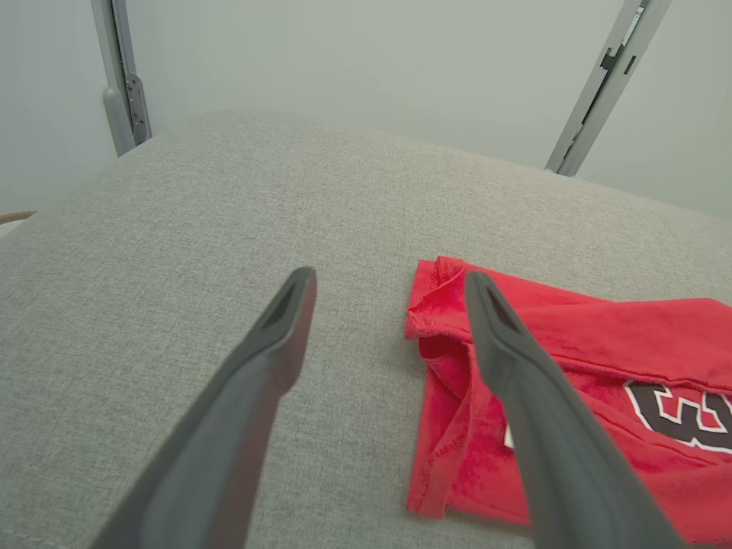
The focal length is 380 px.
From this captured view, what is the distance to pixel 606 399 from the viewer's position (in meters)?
0.213

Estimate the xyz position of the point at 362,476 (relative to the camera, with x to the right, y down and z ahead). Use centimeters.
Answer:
(-0.2, 9.8, 18.2)

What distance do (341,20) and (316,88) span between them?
14.5 centimetres

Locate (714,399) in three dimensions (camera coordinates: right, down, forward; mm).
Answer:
(226, 81, 227)

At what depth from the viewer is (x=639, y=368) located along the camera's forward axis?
221mm

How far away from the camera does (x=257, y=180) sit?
0.337 metres

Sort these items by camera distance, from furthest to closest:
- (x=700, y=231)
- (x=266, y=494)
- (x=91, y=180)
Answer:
(x=700, y=231) → (x=91, y=180) → (x=266, y=494)

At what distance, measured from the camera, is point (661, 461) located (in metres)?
0.195

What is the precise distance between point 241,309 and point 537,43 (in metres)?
0.783

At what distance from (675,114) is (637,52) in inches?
6.47

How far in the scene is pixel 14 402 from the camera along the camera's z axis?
180 millimetres

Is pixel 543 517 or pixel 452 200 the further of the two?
pixel 452 200

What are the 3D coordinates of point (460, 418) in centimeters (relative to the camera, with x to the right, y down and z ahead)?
(4.7, 7.2, 18.6)

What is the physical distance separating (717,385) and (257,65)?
0.907 meters

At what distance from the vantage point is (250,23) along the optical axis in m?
0.747

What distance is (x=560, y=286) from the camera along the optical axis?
0.285m

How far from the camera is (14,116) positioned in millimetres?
547

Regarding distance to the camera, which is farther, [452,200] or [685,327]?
[452,200]

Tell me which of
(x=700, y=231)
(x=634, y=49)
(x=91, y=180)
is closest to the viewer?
(x=91, y=180)

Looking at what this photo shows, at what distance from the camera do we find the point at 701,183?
0.795 m

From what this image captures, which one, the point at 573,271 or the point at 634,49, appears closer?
the point at 573,271

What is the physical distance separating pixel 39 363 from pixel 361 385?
169 millimetres

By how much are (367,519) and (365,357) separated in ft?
0.261
